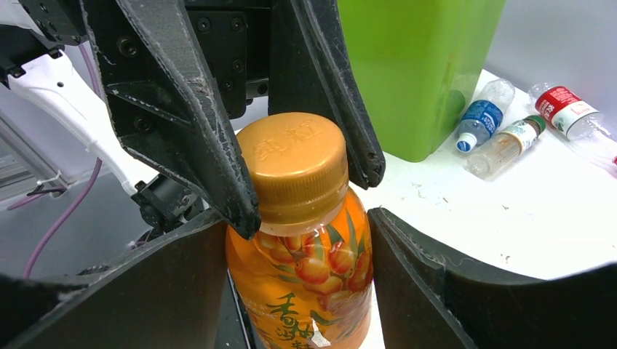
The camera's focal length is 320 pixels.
Could you tell me the width of the bottle @ 482,116? A rough figure will do. Around 7 cm
I want to know how far the tall lime-green plastic bin @ 418,40 is from the camera. A rough figure will do. Around 44 cm
what is distance of the bottle @ 482,116 to the camera
A rough figure will do. Around 59 cm
